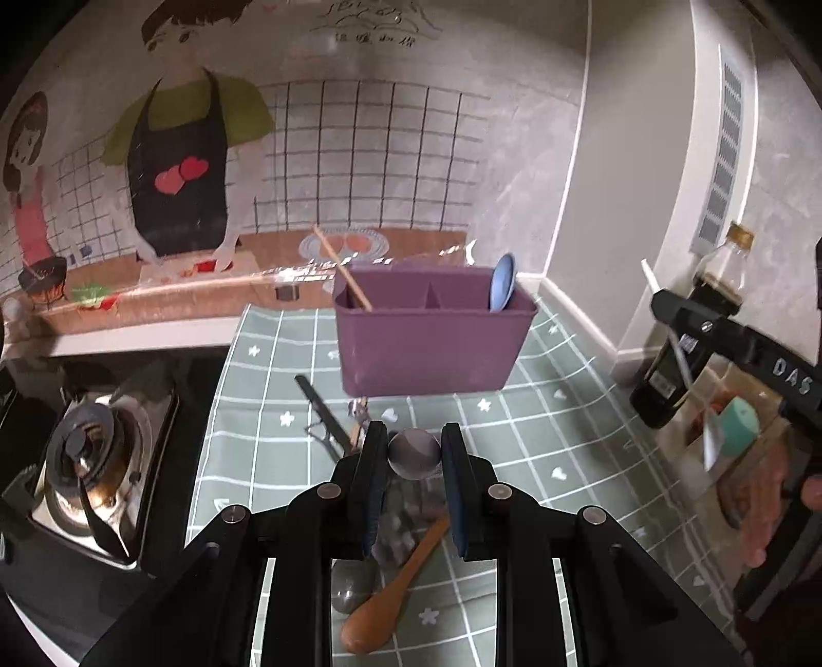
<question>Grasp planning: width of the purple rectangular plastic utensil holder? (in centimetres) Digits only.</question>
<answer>17.6</answer>
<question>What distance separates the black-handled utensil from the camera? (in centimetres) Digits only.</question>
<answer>29.1</answer>
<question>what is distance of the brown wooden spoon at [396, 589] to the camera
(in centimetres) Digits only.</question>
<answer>16.7</answer>
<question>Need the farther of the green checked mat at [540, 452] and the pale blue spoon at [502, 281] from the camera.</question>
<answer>pale blue spoon</answer>
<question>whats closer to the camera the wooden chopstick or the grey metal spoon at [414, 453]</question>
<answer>grey metal spoon</answer>
